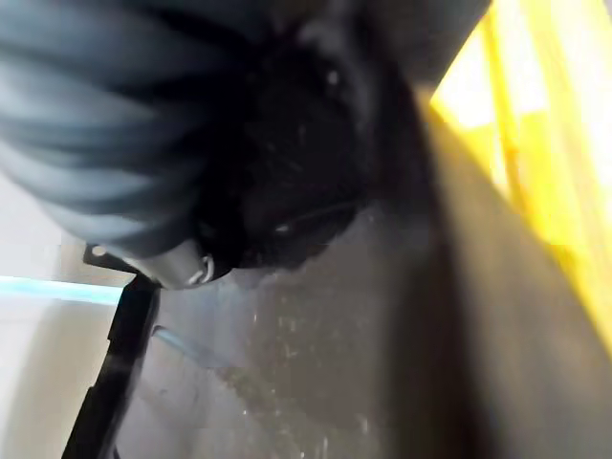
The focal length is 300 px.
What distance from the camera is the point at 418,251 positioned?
0.302ft

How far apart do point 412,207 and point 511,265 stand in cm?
3.1

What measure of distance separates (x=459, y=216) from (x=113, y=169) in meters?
0.089

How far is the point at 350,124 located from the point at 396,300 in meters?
0.056

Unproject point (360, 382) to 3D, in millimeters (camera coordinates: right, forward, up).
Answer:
(21, 90, -41)

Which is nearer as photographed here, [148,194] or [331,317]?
[148,194]

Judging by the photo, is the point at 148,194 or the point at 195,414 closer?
the point at 148,194

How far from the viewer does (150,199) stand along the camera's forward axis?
0.071 metres

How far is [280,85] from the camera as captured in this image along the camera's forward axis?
0.081m

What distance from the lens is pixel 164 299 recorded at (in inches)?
6.07

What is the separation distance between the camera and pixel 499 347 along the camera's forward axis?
0.243 ft

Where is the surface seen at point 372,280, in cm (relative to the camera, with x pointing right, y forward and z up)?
(2.6, 9.7, -1.2)

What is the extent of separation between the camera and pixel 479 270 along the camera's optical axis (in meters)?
0.081

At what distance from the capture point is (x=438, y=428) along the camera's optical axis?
7.6 cm

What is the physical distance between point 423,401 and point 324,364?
0.030 meters

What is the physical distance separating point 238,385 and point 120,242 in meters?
0.067

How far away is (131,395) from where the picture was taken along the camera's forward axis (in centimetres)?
14.3

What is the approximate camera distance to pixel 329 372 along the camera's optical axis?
0.096m

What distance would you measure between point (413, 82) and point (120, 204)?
0.290 feet

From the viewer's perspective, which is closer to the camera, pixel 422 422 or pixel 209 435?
pixel 422 422

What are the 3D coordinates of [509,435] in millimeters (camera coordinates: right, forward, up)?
(48, 67, -43)
